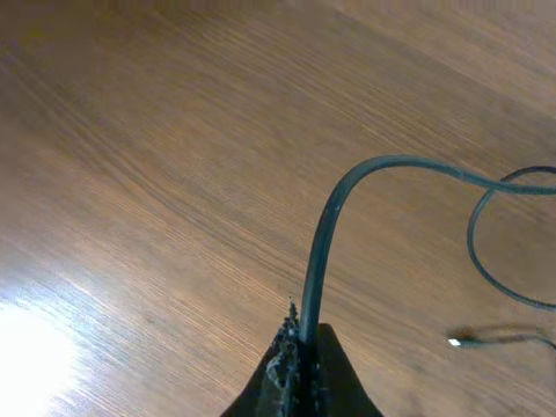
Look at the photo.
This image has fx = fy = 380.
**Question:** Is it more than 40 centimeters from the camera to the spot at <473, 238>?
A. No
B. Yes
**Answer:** A.

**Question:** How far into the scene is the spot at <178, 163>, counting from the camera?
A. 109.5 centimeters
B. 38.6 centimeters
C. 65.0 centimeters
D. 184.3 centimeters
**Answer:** B.

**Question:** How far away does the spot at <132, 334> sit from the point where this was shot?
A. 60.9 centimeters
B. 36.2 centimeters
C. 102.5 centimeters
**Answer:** B.

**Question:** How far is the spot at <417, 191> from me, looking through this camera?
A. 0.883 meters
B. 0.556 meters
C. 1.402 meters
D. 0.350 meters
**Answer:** D.

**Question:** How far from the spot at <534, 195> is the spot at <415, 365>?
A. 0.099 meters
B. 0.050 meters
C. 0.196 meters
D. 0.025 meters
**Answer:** C.

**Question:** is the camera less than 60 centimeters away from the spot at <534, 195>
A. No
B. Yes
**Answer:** B.

